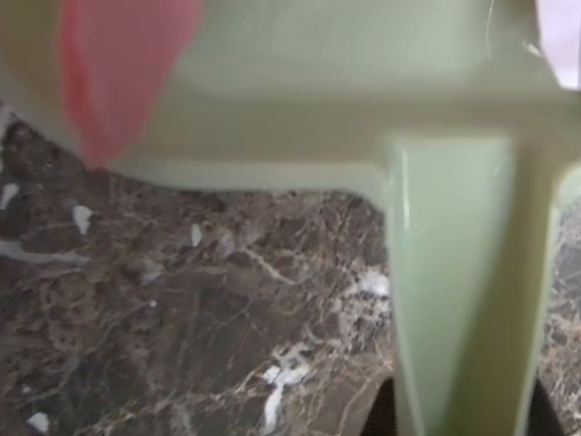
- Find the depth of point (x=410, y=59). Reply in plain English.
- The camera depth at point (x=410, y=59) is 8.4 cm.
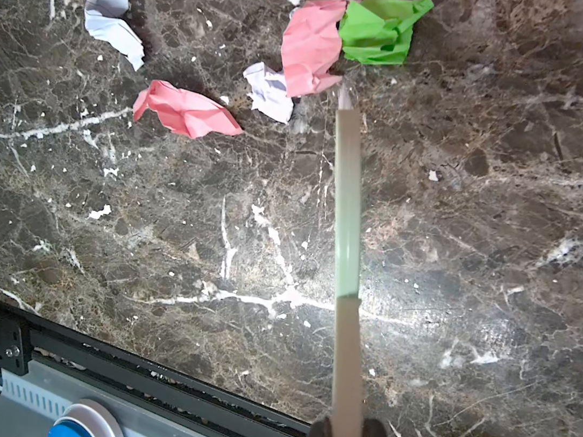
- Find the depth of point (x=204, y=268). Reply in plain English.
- The camera depth at point (x=204, y=268) is 35.1 cm.
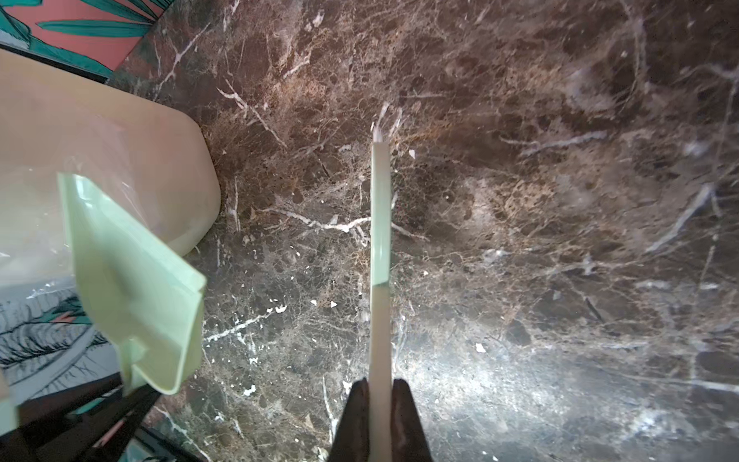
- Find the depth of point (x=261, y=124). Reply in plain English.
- The camera depth at point (x=261, y=124) is 35.1 cm.
